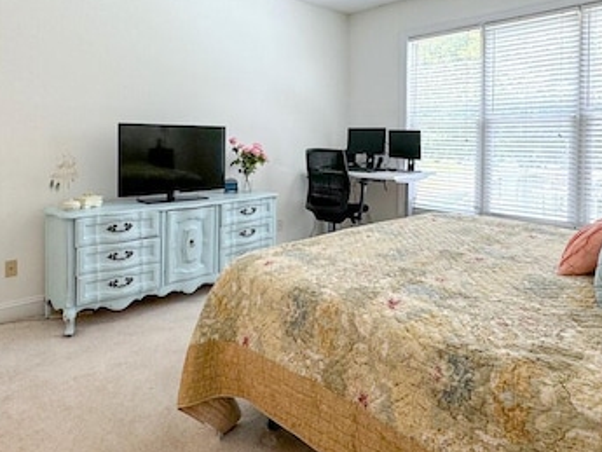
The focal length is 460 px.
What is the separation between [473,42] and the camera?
4.10 metres

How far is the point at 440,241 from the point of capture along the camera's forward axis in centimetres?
224

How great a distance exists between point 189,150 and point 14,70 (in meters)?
1.28

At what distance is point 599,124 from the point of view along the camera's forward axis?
3.49m

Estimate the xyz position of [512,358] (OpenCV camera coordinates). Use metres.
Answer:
(0.50, 0.30, 1.15)

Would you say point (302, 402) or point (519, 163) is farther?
point (519, 163)

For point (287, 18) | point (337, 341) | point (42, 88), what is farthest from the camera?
point (287, 18)

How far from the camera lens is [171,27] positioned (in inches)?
139

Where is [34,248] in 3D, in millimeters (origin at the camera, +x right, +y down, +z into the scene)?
(-1792, 127, 3103)

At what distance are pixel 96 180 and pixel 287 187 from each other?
6.34ft

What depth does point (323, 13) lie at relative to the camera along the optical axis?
4721 mm

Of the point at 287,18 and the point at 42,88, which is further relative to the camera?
the point at 287,18

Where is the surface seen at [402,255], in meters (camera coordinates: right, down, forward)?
(0.43, 0.11, 1.99)

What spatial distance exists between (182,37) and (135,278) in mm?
1966

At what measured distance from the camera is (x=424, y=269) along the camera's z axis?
1.80 meters

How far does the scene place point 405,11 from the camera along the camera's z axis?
4477 millimetres

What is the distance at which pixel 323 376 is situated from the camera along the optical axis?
4.91ft

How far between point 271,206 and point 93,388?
78.3 inches

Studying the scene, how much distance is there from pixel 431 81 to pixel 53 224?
11.8 feet

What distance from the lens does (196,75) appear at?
3.75 meters

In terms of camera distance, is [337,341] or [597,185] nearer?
[337,341]

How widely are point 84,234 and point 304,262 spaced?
1.69 metres

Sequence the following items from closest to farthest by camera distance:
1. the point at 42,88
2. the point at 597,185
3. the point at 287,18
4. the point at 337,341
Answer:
the point at 337,341
the point at 42,88
the point at 597,185
the point at 287,18
